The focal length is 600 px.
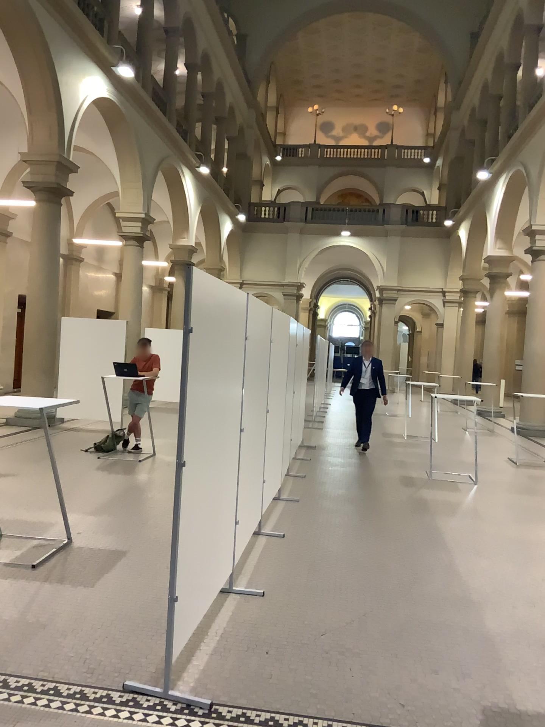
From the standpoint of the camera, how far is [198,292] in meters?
2.86

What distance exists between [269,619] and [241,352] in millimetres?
1606

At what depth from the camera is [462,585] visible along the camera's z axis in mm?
4152

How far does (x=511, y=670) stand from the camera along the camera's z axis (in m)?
3.08

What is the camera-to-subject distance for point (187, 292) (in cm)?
281

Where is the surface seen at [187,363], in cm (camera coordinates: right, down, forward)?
(-40, 4, 286)

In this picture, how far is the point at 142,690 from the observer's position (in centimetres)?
267

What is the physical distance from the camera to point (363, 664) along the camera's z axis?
3055 mm

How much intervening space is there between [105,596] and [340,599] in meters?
1.46

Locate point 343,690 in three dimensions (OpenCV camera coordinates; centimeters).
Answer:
(34, 157, 282)

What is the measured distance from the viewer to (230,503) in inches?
150

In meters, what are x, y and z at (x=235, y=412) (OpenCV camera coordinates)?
(-0.23, 0.36, 3.81)

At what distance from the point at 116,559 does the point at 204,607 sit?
136cm

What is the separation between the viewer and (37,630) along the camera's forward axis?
320 centimetres

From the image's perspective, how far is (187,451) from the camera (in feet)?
9.68
